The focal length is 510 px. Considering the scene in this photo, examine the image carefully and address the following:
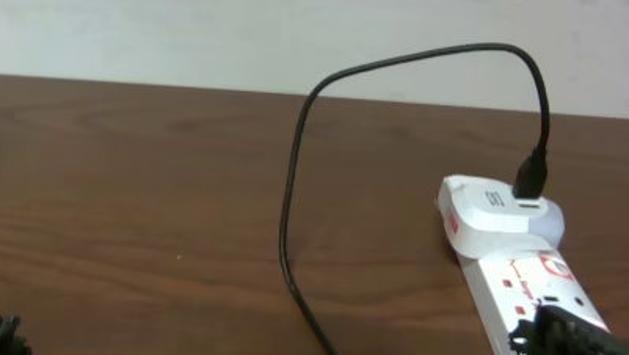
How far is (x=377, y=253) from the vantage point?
37.3cm

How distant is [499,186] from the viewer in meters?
0.364

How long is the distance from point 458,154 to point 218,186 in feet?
0.777

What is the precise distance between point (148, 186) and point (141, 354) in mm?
175

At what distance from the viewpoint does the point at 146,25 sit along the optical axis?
0.573 metres

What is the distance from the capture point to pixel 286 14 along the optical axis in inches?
22.54

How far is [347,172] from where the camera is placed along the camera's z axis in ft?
1.530

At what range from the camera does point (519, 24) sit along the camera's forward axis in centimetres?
58.5

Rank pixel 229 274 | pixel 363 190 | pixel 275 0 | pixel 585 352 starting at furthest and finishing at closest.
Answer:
pixel 275 0 → pixel 363 190 → pixel 229 274 → pixel 585 352

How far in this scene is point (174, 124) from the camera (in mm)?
523

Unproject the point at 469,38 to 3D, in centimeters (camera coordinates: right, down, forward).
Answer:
(17.3, -15.6, 59.2)

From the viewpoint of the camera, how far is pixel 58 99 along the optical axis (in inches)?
21.86

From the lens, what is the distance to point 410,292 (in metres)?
0.343

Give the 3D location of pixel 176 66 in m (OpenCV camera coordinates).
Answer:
(-0.167, -0.133, 0.599)

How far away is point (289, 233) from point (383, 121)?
0.225m

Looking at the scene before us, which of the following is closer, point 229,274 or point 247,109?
point 229,274

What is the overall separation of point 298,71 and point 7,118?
1.080 feet

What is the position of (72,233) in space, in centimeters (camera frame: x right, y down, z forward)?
(-17.9, 4.1, 36.1)

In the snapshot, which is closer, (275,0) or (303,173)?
(303,173)

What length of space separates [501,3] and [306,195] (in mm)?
325

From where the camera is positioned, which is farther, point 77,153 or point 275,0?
point 275,0

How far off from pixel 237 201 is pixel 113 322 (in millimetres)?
148

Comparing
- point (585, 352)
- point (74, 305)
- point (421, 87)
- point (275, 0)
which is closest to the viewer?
point (585, 352)
